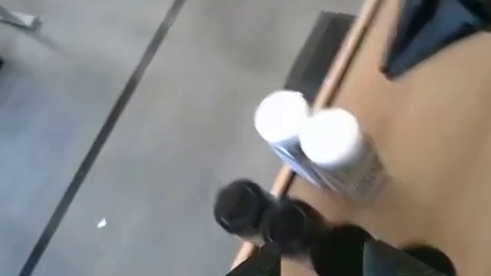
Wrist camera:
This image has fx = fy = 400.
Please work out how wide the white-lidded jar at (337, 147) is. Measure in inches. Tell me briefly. About 1.7 in across.
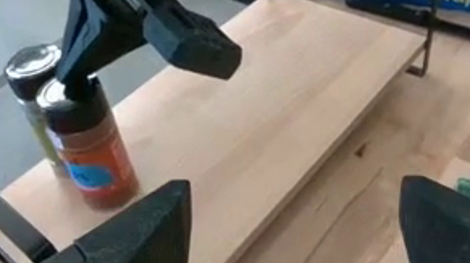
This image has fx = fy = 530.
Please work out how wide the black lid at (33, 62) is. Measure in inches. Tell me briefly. About 1.7 in across.
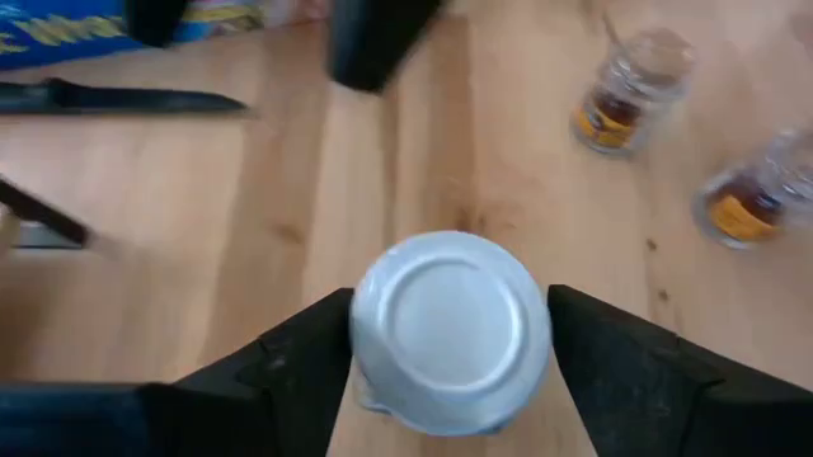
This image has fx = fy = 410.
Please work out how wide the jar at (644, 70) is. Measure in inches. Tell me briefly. About 1.5 in across.
